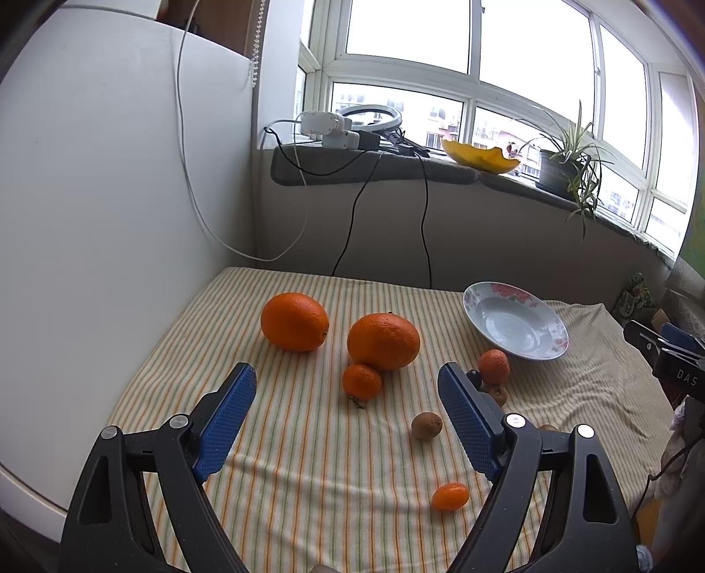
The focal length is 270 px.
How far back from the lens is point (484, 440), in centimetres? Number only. 6.6
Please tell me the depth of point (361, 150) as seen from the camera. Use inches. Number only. 19.4
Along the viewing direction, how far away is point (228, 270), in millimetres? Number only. 422
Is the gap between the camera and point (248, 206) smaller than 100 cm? Yes.
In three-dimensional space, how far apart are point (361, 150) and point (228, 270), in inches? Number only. 13.6
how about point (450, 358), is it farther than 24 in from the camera No.
